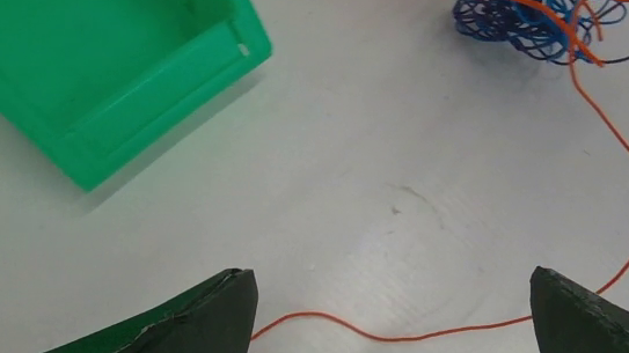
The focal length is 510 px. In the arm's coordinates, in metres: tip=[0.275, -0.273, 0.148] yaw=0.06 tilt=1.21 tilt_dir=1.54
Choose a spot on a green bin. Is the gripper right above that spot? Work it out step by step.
Green bin: pixel (72, 41)
Where the gripper would land: (329, 326)
Offset right in the picture ≈ -0.153 m
Offset up in the picture ≈ 0.152 m
Picture right, in the arm's axes = (cos(yaw), sin(yaw)) = (cos(0.06), sin(0.06)) = (0.998, 0.060)
Picture up, in the arm's axes = (-sin(yaw), cos(yaw)) = (-0.060, 0.998)
Move = offset right * picture right + offset up * picture up = -0.153 * (0.998, 0.060) + 0.152 * (-0.060, 0.998) = (-0.162, 0.143) m
New position = tip + move = (0.275, -0.273) + (-0.162, 0.143) = (0.113, -0.130) m
Distance to move = sqrt((-0.162)^2 + 0.143^2) = 0.216 m
Lined up (within 0.02 m)? 0.216 >= 0.02, so no
